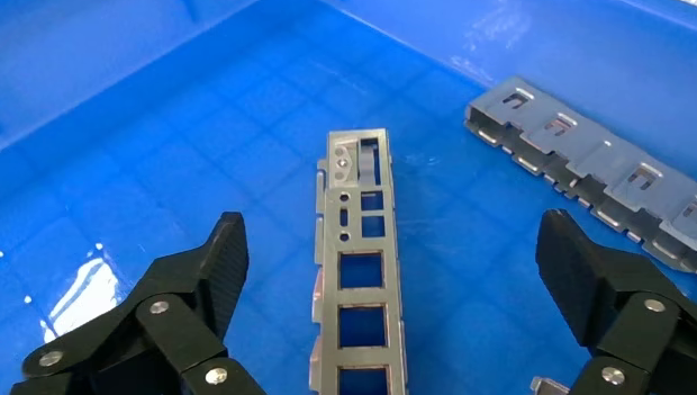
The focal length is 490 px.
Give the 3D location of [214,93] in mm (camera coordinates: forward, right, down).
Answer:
(308, -83, -64)

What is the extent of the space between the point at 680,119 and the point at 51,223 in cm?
31.2

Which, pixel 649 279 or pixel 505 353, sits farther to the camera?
pixel 505 353

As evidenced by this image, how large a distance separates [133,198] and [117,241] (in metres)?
0.026

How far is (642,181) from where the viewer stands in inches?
8.33

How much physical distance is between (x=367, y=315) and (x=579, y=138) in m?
0.132

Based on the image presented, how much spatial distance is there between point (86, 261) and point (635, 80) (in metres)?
0.274

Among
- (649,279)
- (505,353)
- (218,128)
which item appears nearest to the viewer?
(649,279)

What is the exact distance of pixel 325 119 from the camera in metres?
0.285

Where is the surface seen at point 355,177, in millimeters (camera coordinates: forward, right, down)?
(231, 4, -9)

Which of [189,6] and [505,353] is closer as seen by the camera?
[505,353]

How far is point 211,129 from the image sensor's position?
29.0cm

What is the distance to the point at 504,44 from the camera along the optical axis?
25.8 centimetres

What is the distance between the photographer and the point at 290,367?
20.0 cm

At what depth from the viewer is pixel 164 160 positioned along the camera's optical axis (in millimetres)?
280

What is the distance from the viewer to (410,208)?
241 mm

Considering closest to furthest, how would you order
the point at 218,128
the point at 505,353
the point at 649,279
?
the point at 649,279
the point at 505,353
the point at 218,128

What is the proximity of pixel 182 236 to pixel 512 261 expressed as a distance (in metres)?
0.160

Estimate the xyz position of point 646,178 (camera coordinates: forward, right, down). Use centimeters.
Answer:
(21.3, 13.3, -0.9)

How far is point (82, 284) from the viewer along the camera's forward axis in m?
0.236

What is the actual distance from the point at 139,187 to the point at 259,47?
125 millimetres

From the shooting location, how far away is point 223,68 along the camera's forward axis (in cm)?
32.1

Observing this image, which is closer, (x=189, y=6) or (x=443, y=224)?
(x=443, y=224)
